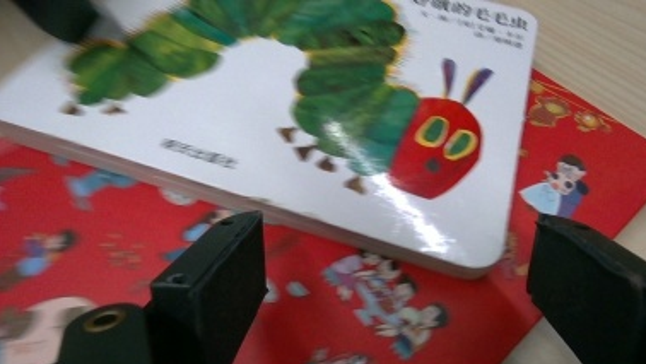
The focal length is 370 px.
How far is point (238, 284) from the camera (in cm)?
7.4
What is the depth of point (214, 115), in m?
0.12
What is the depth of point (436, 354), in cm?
10.2
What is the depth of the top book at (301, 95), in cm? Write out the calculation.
True span ≈ 16.3 cm
Edges: (86, 42), (517, 150)
Span in the image = √((517 − 86)² + (150 − 42)²) = 444 px
Depth = focal length × true span ÷ span in the image = 370 × 16.3 ÷ 444 = 13.6 cm
